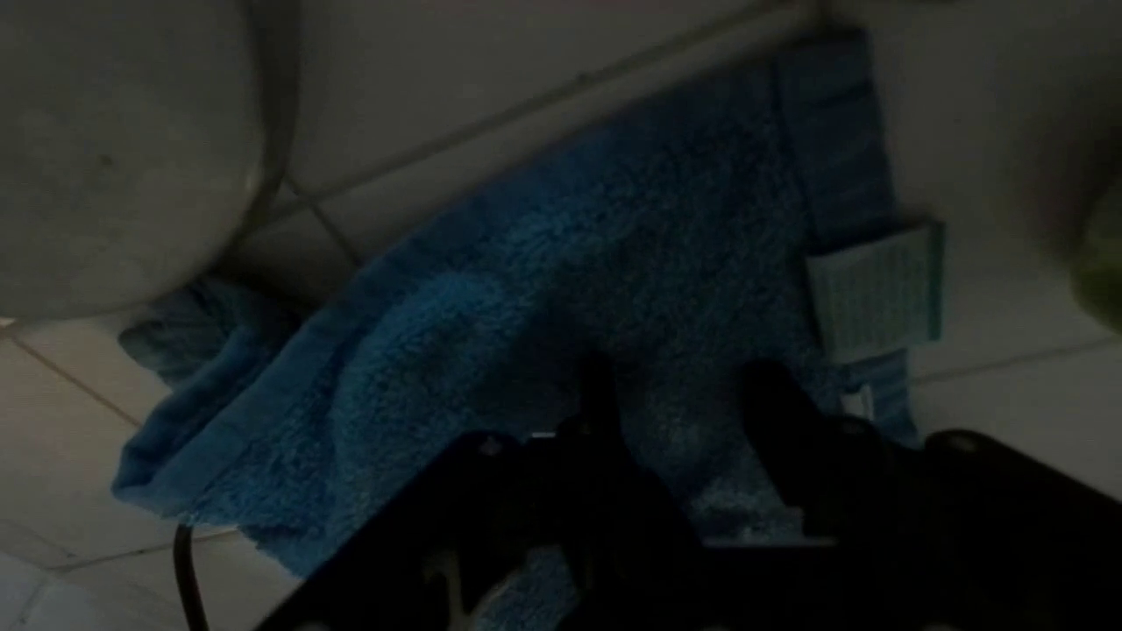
Need depth of the pale tag from the camera. Report lengths in mm. Tell me briefly.
Answer:
Depth: 143 millimetres.
How much jaw opening does the pale tag require, in mm? Tell me briefly.
Answer:
That'd be about 27 millimetres.
